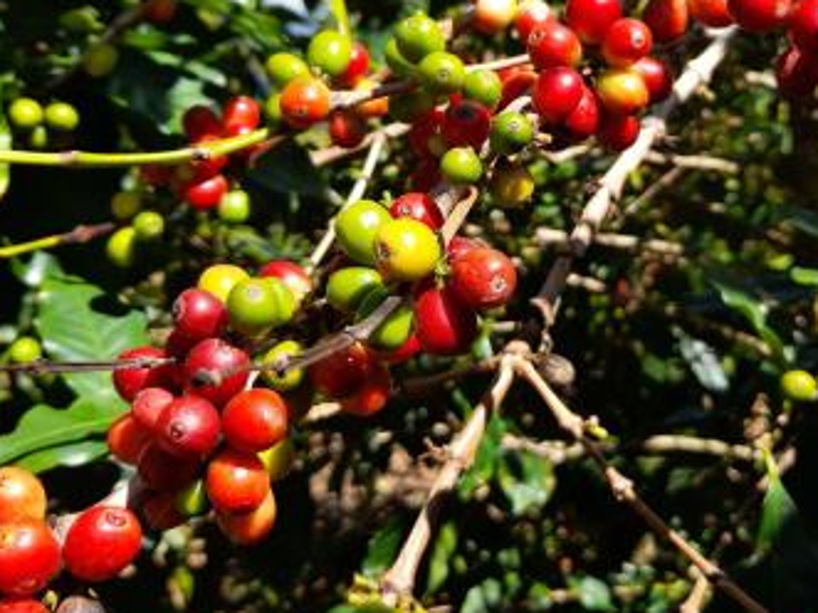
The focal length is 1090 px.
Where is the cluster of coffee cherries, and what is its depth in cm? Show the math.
Position in the image: (211, 404)
Endpoints: (184, 520), (238, 268)
Size in pixels = √((238 - 184)² + (520 - 268)²) = 258 px
Physical size ≈ 4.7 cm
Distance from the camera = focal length × physical size / size in pixels = 1090 × 4.7 / 258 = 19.9 cm
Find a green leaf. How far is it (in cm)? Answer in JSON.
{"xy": [11, 448], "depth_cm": 25.8}
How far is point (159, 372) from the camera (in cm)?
21.0
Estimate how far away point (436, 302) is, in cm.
19.9
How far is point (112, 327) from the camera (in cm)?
29.6
